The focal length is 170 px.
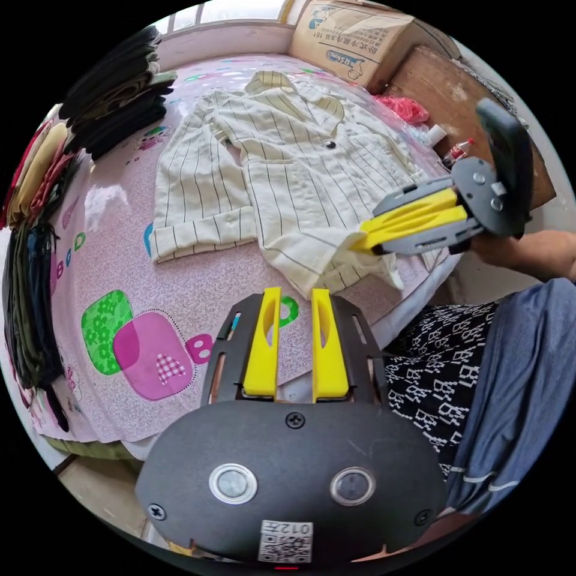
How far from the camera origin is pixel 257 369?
6.9 cm

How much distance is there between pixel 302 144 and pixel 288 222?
20.5cm

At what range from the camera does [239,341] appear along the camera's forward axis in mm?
80

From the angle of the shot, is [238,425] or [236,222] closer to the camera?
[238,425]

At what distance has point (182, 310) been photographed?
0.624ft

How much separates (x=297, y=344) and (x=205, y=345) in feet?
0.389

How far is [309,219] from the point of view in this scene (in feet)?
0.784

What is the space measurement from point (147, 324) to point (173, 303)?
0.051m

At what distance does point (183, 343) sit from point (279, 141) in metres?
0.389

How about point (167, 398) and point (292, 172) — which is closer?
point (167, 398)

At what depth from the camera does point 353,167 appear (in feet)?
0.915

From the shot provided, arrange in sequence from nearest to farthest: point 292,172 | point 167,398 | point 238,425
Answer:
point 238,425 → point 167,398 → point 292,172

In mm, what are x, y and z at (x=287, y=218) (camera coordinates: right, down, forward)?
(-6, -106, 230)

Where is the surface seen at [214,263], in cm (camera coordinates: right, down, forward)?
(-10.4, -3.9, 21.2)

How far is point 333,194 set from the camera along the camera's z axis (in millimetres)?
258

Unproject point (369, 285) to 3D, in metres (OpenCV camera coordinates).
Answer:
(0.122, -0.010, 0.247)

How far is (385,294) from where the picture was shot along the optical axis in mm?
251

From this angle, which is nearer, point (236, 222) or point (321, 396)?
point (321, 396)

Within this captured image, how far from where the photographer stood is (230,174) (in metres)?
0.212

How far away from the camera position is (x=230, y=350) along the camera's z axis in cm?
7.5

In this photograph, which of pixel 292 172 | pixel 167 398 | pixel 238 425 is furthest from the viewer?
pixel 292 172

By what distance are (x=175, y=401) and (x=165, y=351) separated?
0.229 ft

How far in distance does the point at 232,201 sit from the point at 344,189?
196 mm
